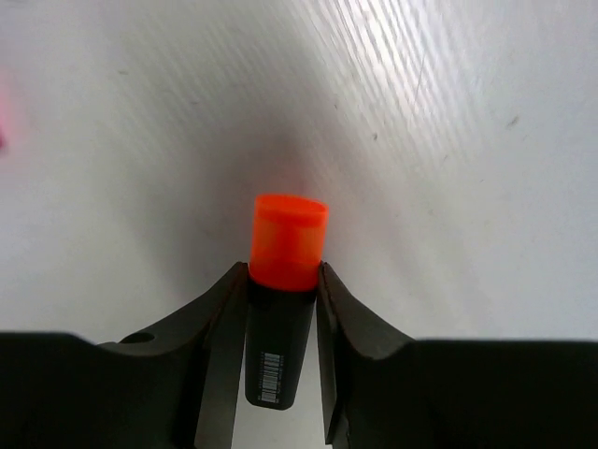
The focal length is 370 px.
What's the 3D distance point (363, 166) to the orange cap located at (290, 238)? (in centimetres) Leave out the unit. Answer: 4.7
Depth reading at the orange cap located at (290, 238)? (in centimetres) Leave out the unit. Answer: 12.7
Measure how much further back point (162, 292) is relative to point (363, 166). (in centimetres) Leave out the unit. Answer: 2.8
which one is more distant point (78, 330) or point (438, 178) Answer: point (78, 330)
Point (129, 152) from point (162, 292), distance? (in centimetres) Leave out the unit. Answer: 6.8
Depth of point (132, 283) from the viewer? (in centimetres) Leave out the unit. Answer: 17.6
